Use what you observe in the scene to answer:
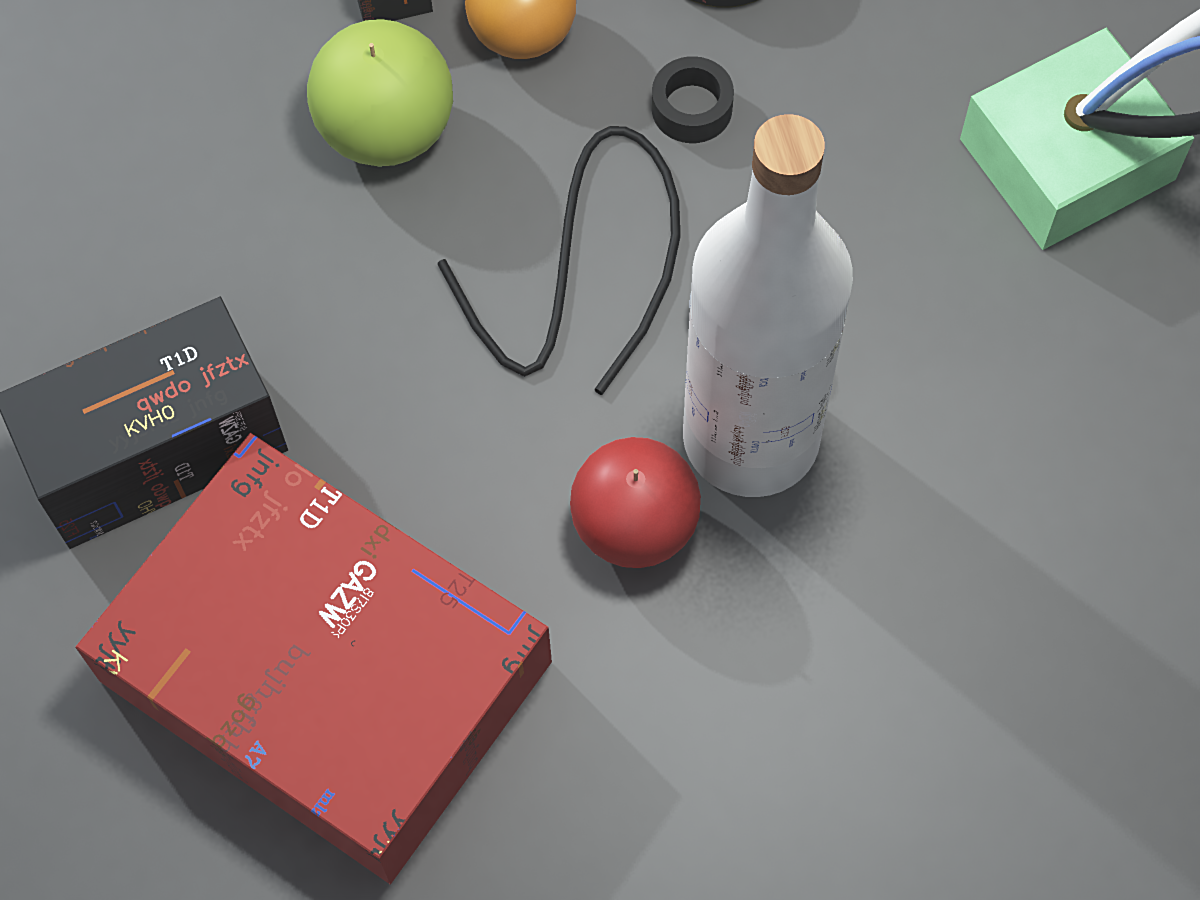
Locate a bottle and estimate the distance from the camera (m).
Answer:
[766,322], 1.018 m

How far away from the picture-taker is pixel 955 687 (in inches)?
45.37

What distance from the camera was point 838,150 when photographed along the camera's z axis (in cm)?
128.4

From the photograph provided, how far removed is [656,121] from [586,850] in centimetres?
43.3

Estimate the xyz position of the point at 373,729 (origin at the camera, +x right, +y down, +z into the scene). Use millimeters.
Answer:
(-112, 138, 1086)

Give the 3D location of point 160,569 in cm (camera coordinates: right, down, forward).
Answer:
(-22.4, 6.1, 112.1)

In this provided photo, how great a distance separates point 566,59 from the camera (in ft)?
4.303

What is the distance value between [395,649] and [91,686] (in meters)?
0.176

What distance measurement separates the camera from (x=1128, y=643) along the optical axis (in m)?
1.161

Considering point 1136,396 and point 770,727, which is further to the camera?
point 1136,396

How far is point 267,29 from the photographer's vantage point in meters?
1.322

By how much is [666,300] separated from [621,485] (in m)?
0.156

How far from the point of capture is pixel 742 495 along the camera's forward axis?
1196mm

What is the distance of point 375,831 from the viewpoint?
1.065m

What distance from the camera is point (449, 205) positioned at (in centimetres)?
127.2

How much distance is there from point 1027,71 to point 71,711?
2.080 feet

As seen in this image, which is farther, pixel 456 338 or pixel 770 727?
pixel 456 338
